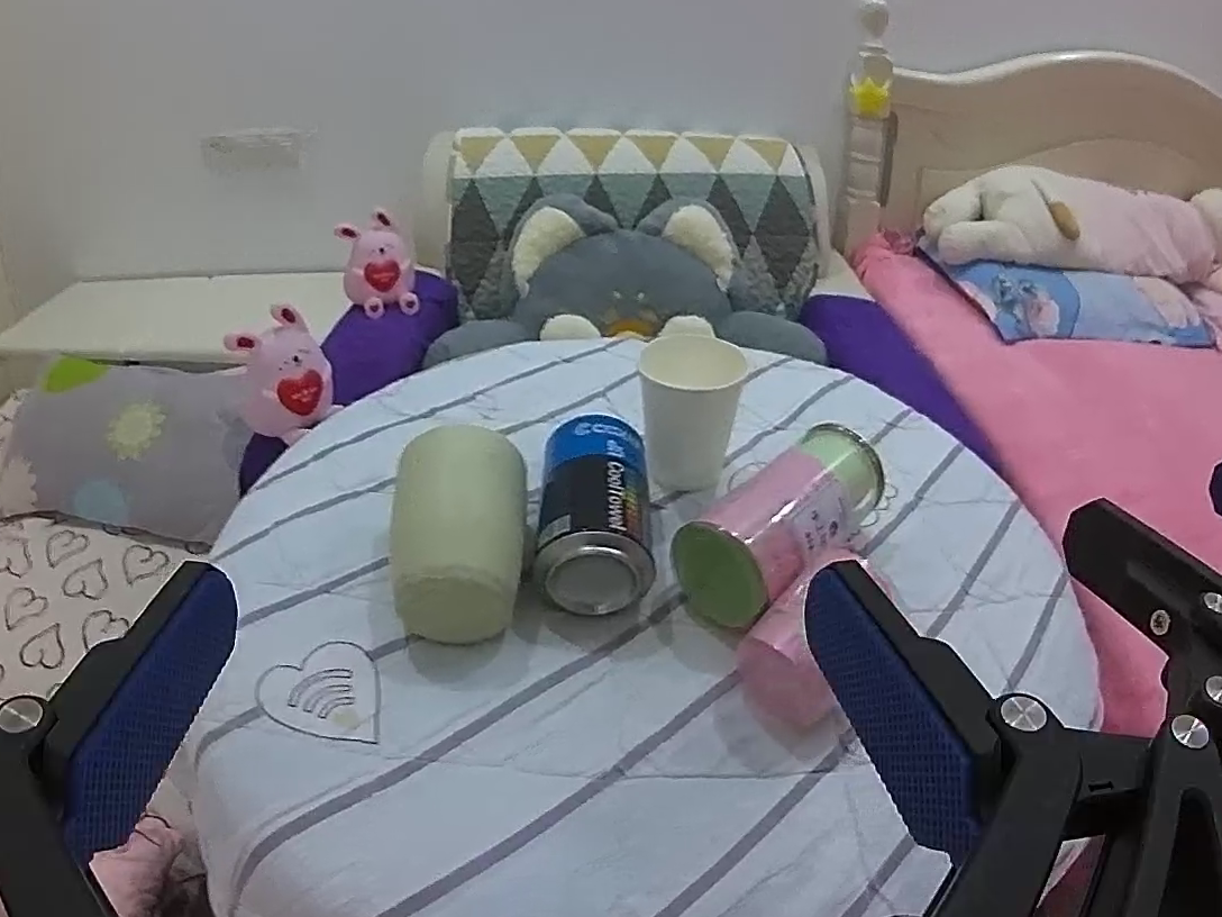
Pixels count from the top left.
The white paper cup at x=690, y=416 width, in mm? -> Maybe 58 mm.
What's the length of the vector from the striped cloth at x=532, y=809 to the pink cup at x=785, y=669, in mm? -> 126 mm
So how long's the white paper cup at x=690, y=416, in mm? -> Looks like 104 mm.
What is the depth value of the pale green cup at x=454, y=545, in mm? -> I'd estimate 329 mm.
